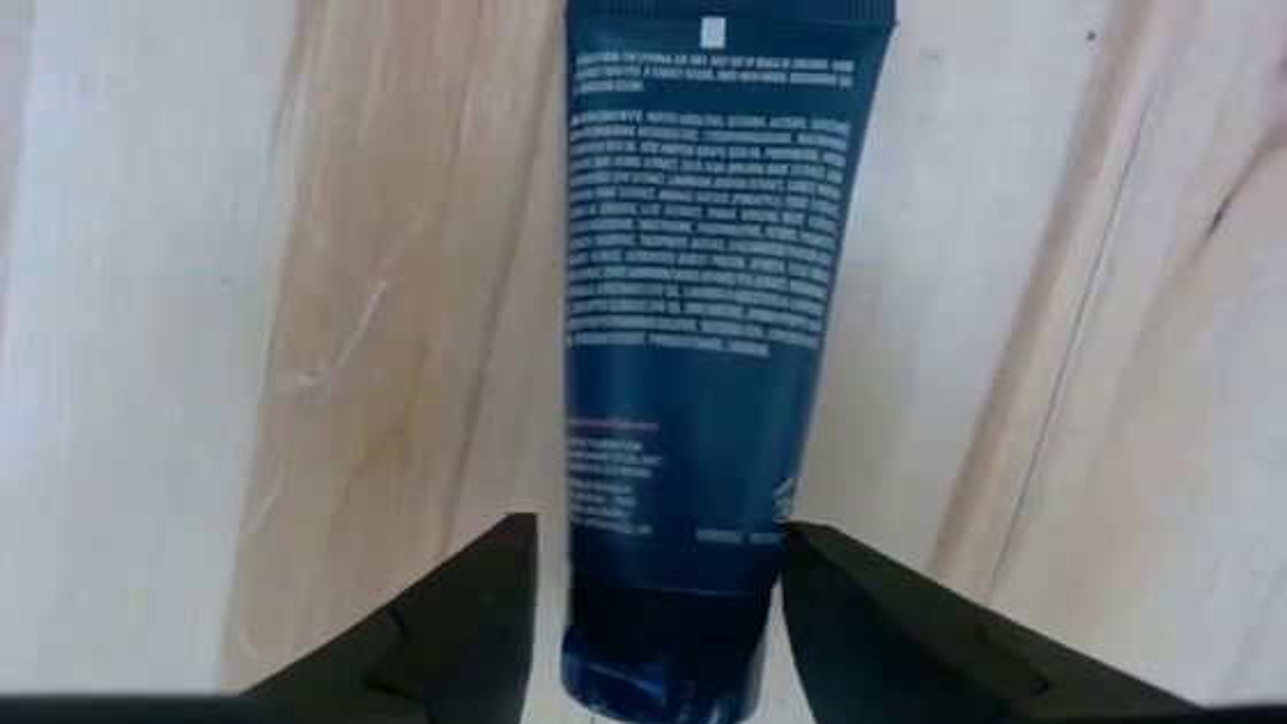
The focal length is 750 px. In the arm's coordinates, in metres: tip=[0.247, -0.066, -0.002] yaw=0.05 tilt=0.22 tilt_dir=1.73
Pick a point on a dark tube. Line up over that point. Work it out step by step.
Dark tube: pixel (718, 83)
Where the gripper would land: (661, 544)
Offset right in the image ≈ 0.006 m
Offset up in the image ≈ 0.063 m
Image right, in the arm's axes = (cos(yaw), sin(yaw)) = (cos(0.05), sin(0.05)) = (0.999, 0.050)
Image up, in the arm's axes = (-sin(yaw), cos(yaw)) = (-0.050, 0.999)
Move = offset right * image right + offset up * image up = 0.006 * (0.999, 0.050) + 0.063 * (-0.050, 0.999) = (0.003, 0.063) m
Goal = tip + move = (0.247, -0.066) + (0.003, 0.063) = (0.250, -0.003) m
Length of the move = sqrt(0.003^2 + 0.063^2) = 0.063 m
Lined up to begin with (within 0.02 m)? 0.063 >= 0.02, so no
